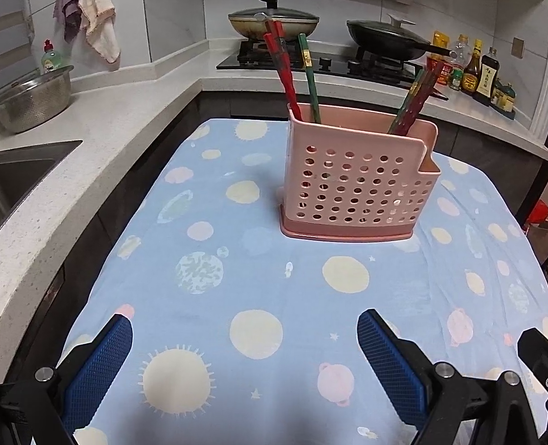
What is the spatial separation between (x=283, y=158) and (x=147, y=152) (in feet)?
0.790

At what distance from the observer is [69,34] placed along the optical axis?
19.91 inches

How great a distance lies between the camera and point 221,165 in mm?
436

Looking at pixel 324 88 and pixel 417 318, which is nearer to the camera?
pixel 417 318

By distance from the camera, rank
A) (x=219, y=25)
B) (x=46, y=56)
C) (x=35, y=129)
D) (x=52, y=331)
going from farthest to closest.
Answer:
(x=219, y=25) → (x=46, y=56) → (x=35, y=129) → (x=52, y=331)

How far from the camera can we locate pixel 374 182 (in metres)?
0.283

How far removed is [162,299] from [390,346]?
0.761 ft

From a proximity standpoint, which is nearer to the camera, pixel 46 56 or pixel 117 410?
pixel 117 410

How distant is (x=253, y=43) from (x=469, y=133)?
0.782 m

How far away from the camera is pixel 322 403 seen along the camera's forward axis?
0.197 meters

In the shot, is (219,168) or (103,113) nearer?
(219,168)

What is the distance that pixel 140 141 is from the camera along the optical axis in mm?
414

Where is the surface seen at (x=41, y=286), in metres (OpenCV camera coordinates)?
(-0.244, 0.067, 0.213)

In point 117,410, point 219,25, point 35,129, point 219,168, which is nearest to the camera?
point 117,410

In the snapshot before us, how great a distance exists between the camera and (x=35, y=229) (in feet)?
0.767

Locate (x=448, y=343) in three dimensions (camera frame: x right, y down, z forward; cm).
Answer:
(19.2, 12.6, 23.6)

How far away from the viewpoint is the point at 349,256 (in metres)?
0.318

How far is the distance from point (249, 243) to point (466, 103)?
39.39 inches

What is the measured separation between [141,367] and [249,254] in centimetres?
16.7

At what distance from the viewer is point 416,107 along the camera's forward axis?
0.264 meters

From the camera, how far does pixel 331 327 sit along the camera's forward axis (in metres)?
0.252

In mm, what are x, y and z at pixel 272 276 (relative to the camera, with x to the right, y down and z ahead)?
(-1, 57, 290)

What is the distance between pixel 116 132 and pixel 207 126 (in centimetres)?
18.5
